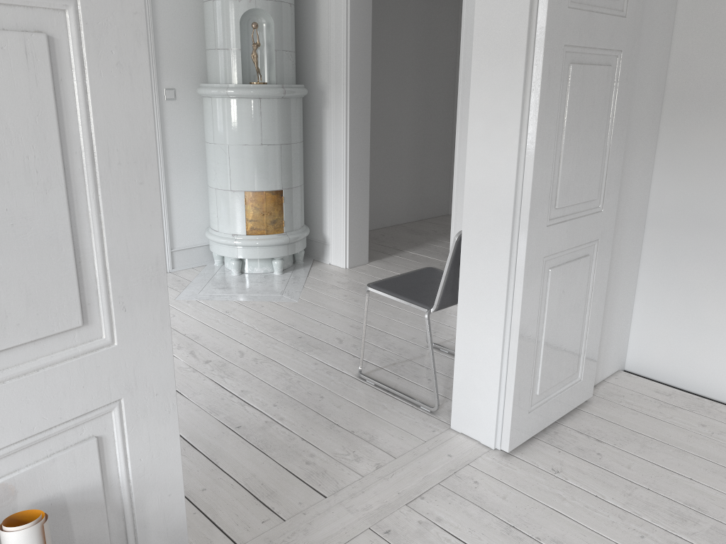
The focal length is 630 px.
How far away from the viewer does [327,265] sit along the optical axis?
4.86 metres

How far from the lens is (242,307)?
12.9 ft

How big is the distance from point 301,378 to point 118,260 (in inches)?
76.5

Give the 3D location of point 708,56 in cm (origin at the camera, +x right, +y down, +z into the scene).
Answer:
(146, -90, 266)

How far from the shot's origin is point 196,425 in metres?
2.59

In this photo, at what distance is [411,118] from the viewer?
241 inches

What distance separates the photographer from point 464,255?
93.3 inches

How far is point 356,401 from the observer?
2.80 m

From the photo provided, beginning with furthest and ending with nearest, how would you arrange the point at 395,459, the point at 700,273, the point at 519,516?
the point at 700,273, the point at 395,459, the point at 519,516

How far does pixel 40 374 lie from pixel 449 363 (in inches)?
92.7

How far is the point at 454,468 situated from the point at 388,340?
1218mm

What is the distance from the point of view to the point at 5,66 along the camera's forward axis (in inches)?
37.2

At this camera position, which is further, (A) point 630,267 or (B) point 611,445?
(A) point 630,267

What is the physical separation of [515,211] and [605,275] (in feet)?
2.34

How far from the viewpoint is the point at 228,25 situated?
13.5 ft

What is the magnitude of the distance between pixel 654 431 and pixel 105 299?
2.29 metres

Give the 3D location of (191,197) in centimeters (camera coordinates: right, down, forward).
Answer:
(-127, -53, 467)

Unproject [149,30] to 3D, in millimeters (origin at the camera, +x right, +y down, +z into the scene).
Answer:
(-1415, -1589, 4177)

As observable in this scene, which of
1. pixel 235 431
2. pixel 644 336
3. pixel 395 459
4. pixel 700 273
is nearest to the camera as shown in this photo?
pixel 395 459

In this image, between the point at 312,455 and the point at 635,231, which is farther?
the point at 635,231

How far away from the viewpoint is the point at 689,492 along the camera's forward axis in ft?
7.23

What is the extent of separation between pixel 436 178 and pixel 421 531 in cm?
494
